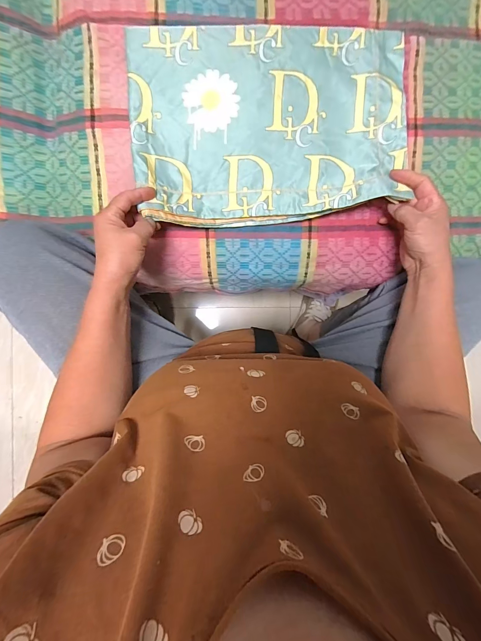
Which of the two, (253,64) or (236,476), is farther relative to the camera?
(253,64)

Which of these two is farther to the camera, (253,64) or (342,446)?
(253,64)

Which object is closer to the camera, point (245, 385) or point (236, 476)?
point (236, 476)

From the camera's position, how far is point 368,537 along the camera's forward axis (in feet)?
0.564

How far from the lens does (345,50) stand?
1.448 ft

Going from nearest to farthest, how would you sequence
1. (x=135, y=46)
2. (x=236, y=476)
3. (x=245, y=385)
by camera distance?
(x=236, y=476) → (x=245, y=385) → (x=135, y=46)

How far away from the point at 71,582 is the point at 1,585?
0.030 metres

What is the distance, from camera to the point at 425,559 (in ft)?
0.518

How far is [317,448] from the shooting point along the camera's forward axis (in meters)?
0.233

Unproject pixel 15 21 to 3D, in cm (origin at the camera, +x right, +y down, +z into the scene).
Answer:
(-34.2, -45.5, 44.2)

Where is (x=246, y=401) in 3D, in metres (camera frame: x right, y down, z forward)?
(0.005, 0.073, 0.263)

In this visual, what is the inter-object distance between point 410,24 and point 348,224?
0.315m

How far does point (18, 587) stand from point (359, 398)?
25.9 centimetres

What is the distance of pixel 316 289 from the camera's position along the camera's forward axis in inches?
22.60

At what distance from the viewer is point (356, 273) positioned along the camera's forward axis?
51.1 cm

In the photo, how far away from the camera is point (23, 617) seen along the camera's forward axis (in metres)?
0.132

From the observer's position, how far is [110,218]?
14.06 inches

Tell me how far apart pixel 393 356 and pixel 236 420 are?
27.7 cm

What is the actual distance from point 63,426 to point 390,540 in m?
0.322

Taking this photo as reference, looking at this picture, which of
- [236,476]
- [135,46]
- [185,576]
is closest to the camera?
[185,576]

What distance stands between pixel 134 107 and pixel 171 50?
0.338 feet

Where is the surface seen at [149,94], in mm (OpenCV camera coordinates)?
(-135, -335, 431)

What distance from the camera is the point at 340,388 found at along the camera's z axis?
28.0 cm
